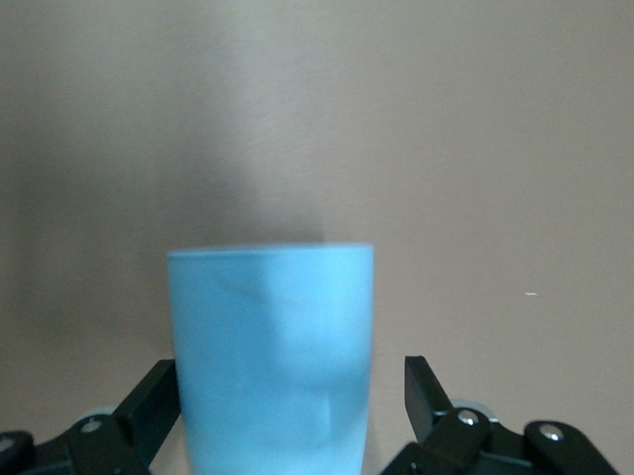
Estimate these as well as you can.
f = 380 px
> Range to the cup at (272, 345)? Report lengths in inches. Leave out the unit.
4.8
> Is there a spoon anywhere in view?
No, there is no spoon in view.
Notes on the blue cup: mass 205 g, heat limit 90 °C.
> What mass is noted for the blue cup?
The blue cup's noted mass is 205 g.
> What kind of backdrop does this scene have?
A plain greyish-beige surface
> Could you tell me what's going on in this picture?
A light blue cup sits between the two black fingers of a gripper, which have silver screws in them. Behind it is a plain greyish-beige surface with a soft shadow on the left. Nothing else stands out in the view.
> What depth does the camera see the spot at pixel (20, 85) at? Report lengths in inches. Leave out the unit.
7.4
